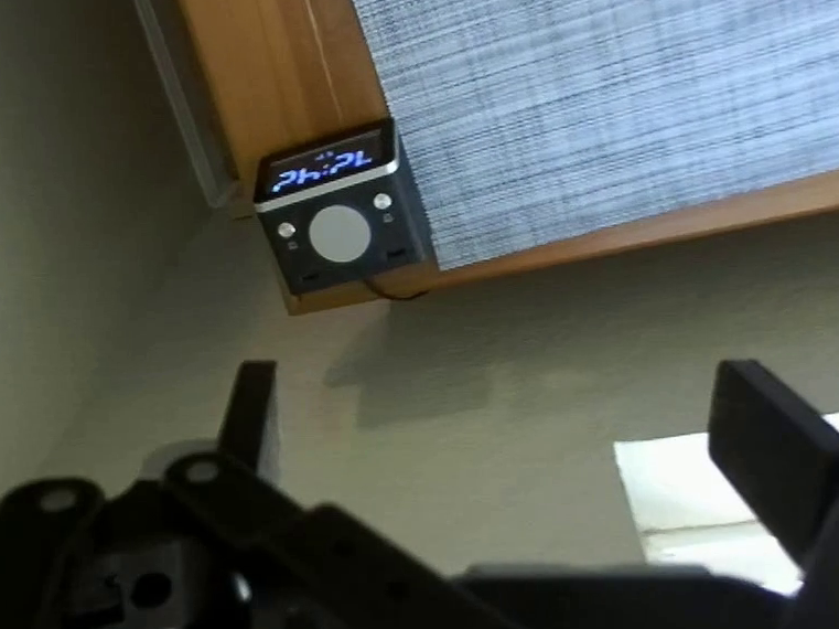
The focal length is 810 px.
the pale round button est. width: 4.0 cm
